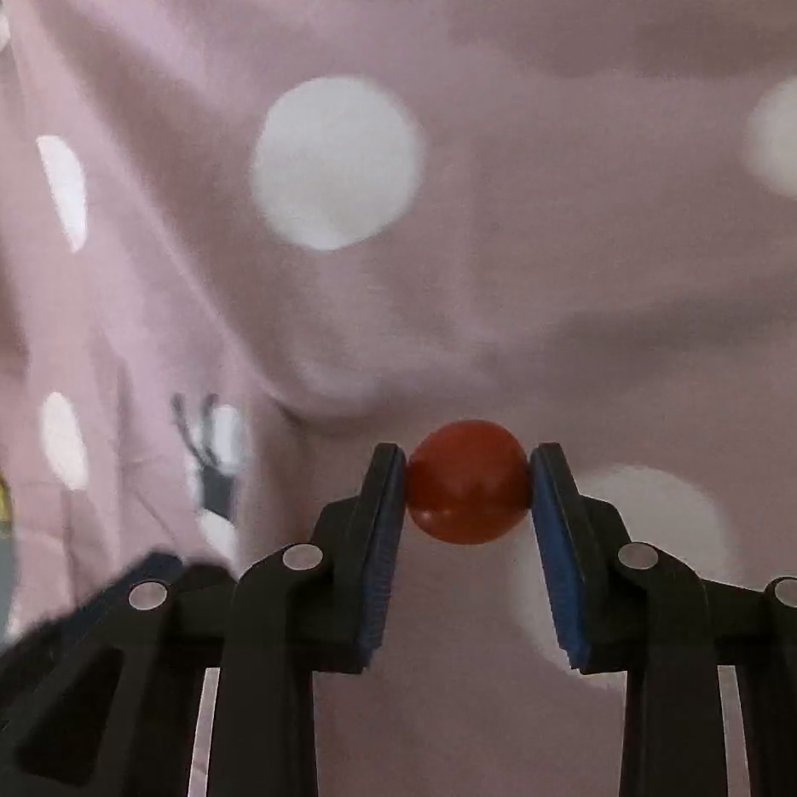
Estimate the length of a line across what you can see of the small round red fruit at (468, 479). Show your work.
Actual span ≈ 2.9 cm
Edge pixels: (468, 420), (468, 545)
Apparent span = 545 - 420 = 125 px
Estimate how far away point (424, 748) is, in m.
0.138
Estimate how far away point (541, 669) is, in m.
0.141
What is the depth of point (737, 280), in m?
0.149
